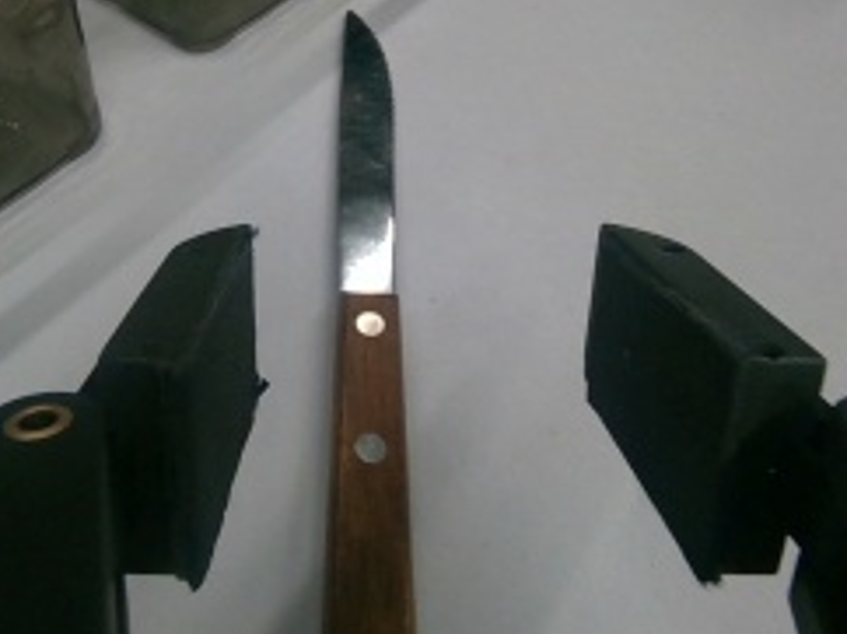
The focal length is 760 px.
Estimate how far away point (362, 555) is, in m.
0.131
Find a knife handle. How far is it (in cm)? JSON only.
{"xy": [369, 551], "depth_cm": 13.1}
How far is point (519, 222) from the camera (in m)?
0.190
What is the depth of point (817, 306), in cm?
18.3
